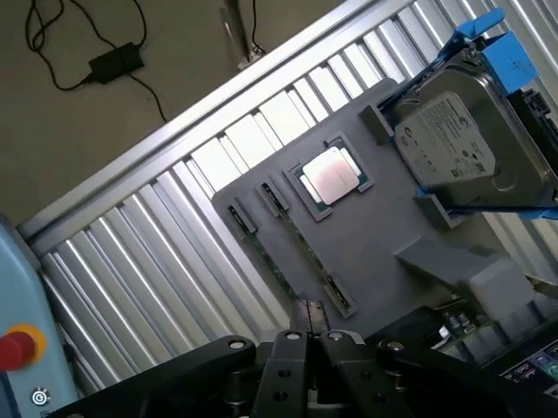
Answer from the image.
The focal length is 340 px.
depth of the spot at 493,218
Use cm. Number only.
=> 32.8
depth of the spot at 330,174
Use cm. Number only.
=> 30.7
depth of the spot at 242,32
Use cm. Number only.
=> 65.6
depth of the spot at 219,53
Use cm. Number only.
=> 113.7
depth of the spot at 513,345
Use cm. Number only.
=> 32.1
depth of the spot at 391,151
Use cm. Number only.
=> 31.9
